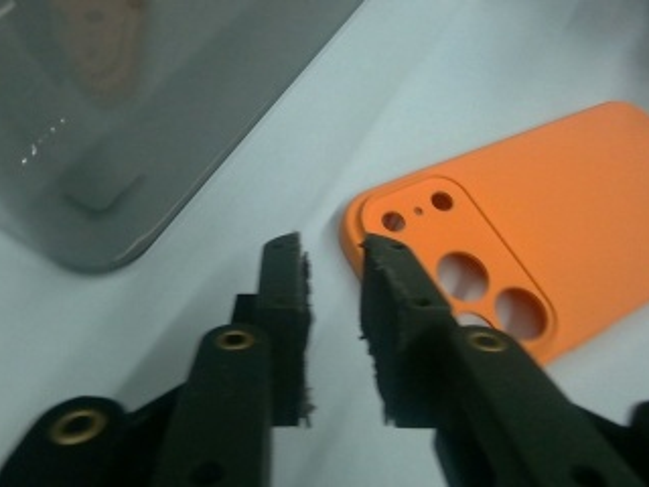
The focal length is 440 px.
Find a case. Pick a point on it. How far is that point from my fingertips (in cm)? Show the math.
Where the fingertips would meet: at (331, 272), depth ≈ 11.4 cm
Case: at (554, 252), depth ≈ 15.2 cm
Forward = object depth - fingertip depth = 15.2 - 11.4 = 3.8 cm
Right of the fingertips ≈ 8.1 cm
Down from the fingertips ≈ -0.4 cm
Distance = sqrt(forward^2 + right^2 + down^2) = sqrt(3.8^2 + 8.1^2 + (-0.4)^2) = 9.0 cm
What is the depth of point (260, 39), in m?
0.200
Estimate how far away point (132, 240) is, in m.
0.147
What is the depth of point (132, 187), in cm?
15.6
